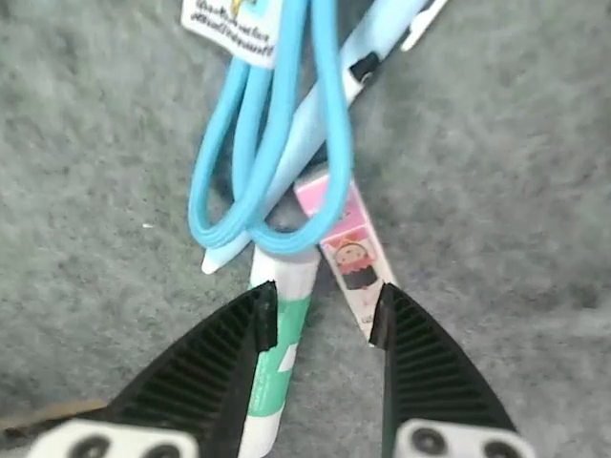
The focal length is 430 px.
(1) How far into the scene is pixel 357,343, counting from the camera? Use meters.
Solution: 0.156
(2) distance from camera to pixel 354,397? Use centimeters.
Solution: 16.6
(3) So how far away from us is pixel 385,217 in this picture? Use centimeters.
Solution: 13.7
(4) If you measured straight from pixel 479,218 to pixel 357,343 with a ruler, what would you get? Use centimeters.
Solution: 6.1
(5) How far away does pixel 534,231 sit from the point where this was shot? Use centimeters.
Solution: 14.0
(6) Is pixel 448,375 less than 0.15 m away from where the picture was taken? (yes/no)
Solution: Yes.
